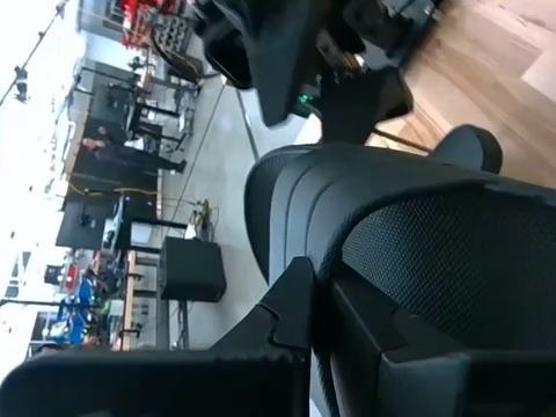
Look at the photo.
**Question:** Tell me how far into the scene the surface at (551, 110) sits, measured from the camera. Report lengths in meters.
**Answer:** 0.381

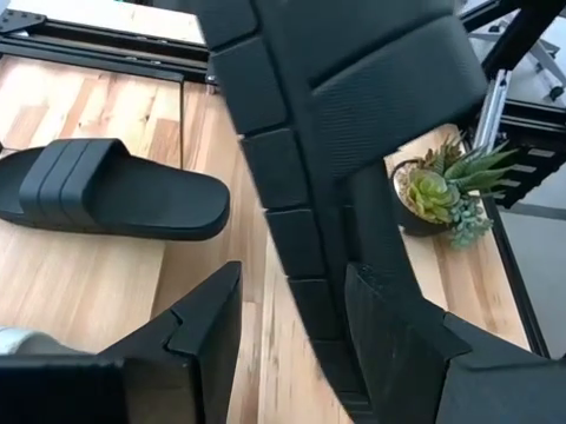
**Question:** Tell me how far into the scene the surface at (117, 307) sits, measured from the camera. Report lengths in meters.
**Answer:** 0.344

